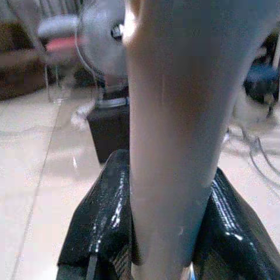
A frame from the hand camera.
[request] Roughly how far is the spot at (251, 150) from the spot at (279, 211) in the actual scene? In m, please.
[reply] Roughly 0.358 metres in a straight line.
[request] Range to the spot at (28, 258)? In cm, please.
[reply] The camera is 83.3 centimetres from the spot at (28, 258).
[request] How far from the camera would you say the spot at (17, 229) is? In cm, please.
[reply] 93.1 centimetres.
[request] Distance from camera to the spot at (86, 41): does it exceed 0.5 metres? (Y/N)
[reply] Y
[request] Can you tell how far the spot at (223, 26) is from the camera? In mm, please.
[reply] About 45 millimetres from the camera.
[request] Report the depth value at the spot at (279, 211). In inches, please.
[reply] The spot at (279, 211) sits about 34.8 inches away.
